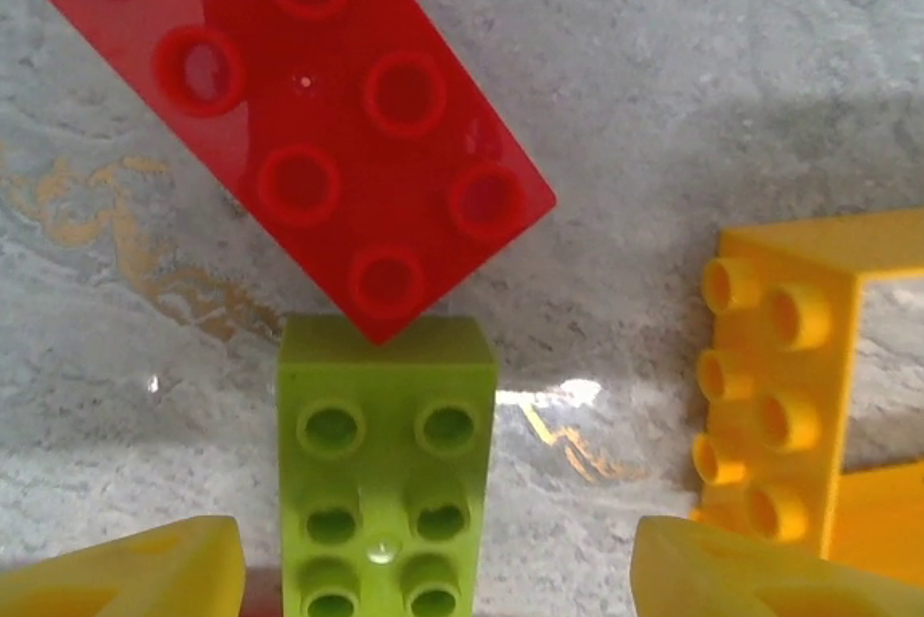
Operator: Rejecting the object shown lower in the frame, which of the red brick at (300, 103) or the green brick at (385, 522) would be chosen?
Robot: the red brick
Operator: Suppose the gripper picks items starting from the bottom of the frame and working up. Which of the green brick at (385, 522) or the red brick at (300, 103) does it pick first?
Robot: the green brick
